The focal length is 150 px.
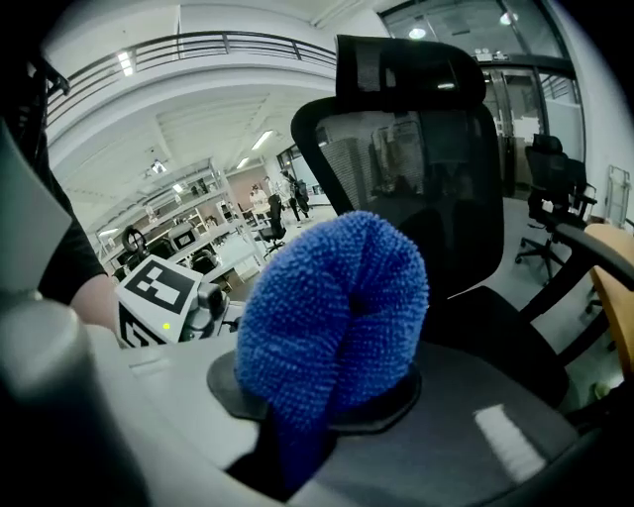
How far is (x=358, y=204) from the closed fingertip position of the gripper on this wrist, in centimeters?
22.9

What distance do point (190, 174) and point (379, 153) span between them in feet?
7.950

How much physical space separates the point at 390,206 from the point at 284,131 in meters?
5.063

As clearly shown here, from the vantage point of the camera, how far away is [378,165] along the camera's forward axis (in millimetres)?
252

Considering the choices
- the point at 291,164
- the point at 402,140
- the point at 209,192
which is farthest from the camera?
the point at 291,164

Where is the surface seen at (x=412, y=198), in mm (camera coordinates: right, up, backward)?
(187, 99, -259)

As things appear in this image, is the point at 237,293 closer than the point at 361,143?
No

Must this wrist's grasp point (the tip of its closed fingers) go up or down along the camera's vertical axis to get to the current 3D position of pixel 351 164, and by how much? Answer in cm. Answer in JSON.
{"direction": "up", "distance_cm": 21.0}

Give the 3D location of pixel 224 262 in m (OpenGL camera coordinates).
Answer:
(-1.145, -0.173, -1.664)

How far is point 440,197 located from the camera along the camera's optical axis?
25.1 cm

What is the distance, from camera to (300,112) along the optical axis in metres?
0.214

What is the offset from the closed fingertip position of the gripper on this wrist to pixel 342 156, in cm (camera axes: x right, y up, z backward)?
(5.3, 22.4, -14.5)

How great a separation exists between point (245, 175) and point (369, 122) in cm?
597.5

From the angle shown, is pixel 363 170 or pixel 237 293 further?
pixel 237 293

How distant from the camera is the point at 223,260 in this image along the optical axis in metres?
1.724

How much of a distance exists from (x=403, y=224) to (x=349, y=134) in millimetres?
204

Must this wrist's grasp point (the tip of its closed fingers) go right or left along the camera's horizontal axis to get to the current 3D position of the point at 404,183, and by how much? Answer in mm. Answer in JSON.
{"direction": "right", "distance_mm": 176}

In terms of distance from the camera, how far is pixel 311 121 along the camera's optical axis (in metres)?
0.225

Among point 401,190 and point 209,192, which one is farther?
point 209,192

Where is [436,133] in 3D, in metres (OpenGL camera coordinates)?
(0.250, 0.244, -0.217)

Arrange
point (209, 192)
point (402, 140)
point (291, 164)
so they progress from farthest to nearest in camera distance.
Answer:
point (291, 164), point (209, 192), point (402, 140)

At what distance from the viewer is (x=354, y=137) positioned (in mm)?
240

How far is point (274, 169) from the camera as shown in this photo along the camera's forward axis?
17.404 feet

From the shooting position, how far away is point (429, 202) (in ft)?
0.842

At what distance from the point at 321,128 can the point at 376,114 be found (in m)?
0.115

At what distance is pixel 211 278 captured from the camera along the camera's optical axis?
1.434 metres

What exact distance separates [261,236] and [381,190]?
2532mm
